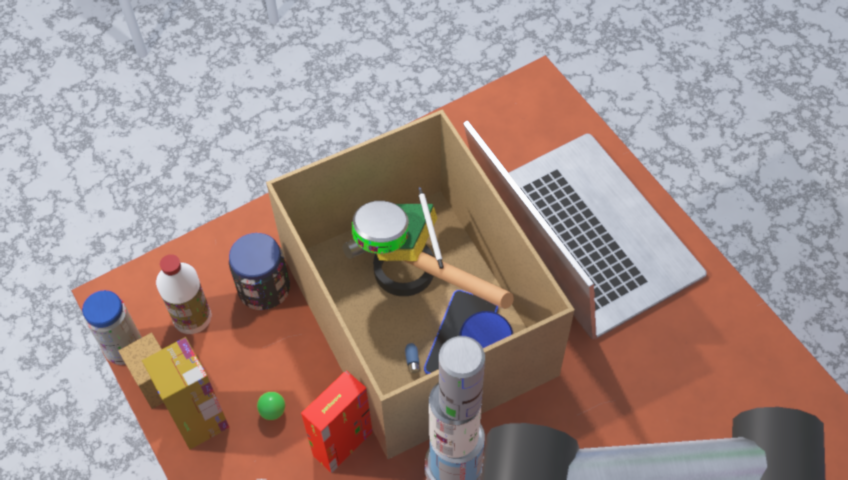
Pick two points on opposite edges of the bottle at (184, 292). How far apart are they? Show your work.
Real span ~ 5.8 cm
Edge pixels: (164, 301), (200, 286)
Apparent span = sqrt((200 - 164)**2 + (301 - 286)**2) = 39 px
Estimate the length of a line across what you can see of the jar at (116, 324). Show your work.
Real span ~ 6.2 cm
Edge pixels: (94, 337), (130, 316)
Apparent span = sqrt((130 - 94)**2 + (337 - 316)**2) = 42 px
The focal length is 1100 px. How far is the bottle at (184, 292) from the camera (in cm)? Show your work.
Depth = focal length * real span / apparent span = 1100 * 5.8 / 39 = 163.6 cm
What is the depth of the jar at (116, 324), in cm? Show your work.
Depth = focal length * real span / apparent span = 1100 * 6.2 / 42 = 162.4 cm
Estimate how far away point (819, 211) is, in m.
2.764
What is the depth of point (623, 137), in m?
2.894
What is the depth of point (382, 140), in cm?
170.0
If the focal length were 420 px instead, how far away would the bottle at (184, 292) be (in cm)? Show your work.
Depth = focal length * real span / apparent span = 420 * 5.8 / 39 = 62.5 cm
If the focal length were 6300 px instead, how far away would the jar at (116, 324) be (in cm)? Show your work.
Depth = focal length * real span / apparent span = 6300 * 6.2 / 42 = 930.0 cm
